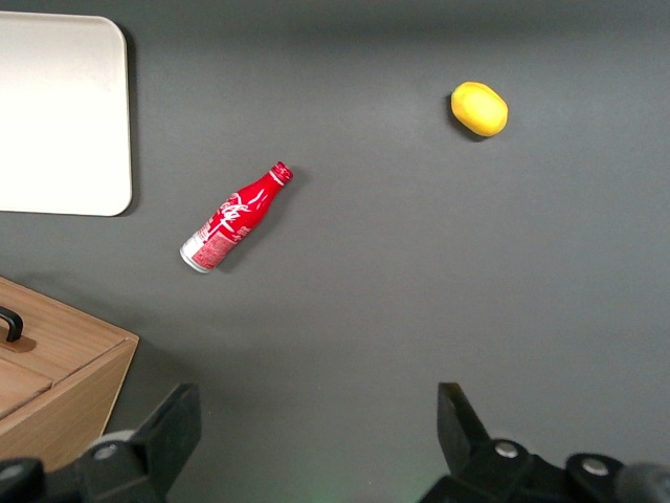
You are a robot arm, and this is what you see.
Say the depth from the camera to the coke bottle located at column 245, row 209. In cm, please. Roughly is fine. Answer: 53cm.
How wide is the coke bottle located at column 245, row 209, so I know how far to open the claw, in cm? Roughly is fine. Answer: 5cm.
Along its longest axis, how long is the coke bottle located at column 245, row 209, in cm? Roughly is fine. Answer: 19cm.
